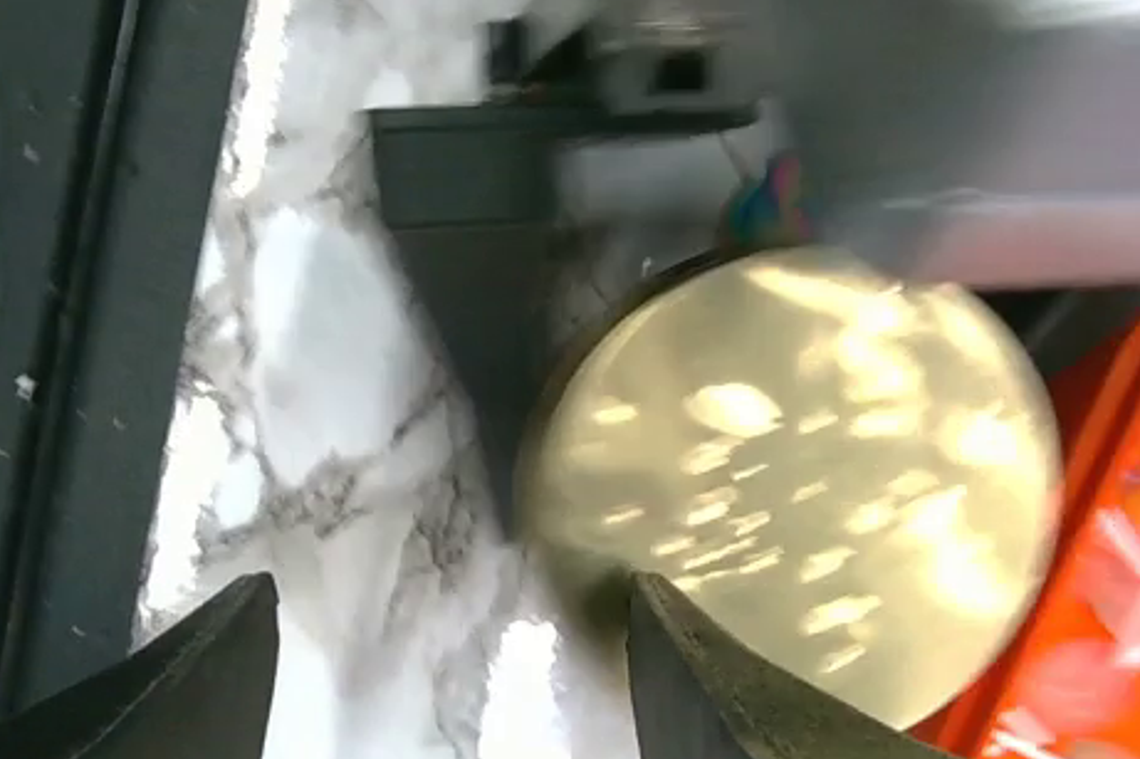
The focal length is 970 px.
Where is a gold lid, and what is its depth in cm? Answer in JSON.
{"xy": [809, 438], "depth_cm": 15.0}
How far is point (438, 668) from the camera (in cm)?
22.0
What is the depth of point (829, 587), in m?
0.153
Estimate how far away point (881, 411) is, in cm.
15.0
